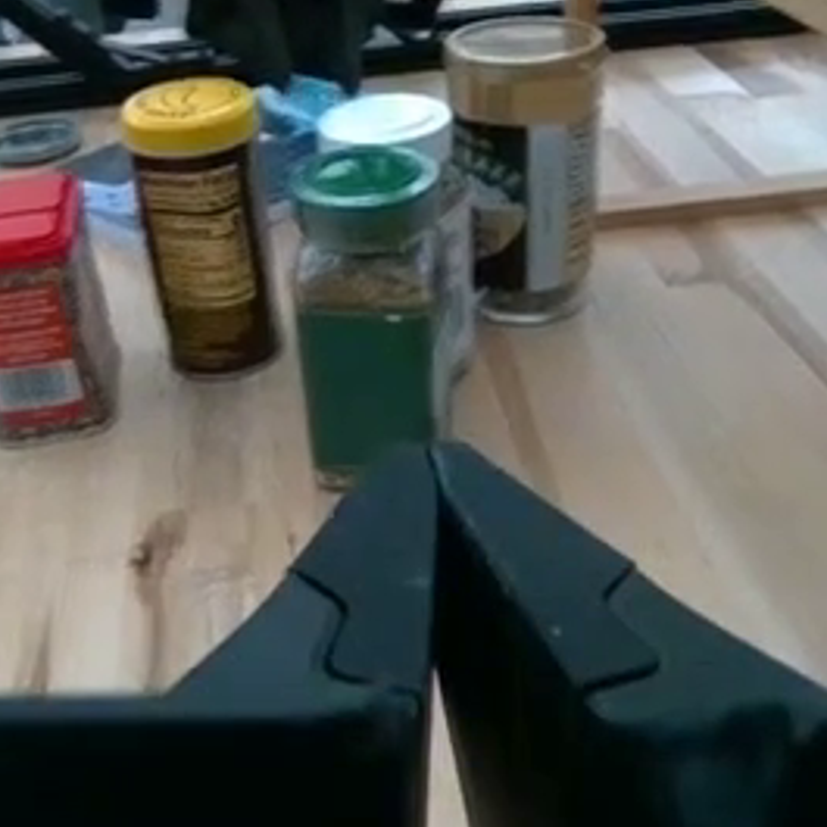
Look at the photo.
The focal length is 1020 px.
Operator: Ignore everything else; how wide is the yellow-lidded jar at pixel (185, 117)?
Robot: Approx. 4.3 centimeters.
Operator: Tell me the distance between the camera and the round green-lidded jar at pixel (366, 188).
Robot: Approx. 29.1 centimeters.
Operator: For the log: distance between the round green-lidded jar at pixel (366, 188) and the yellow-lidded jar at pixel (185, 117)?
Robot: Approx. 9.0 centimeters.
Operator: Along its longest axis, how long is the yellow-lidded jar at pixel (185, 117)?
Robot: Approx. 11.2 centimeters.
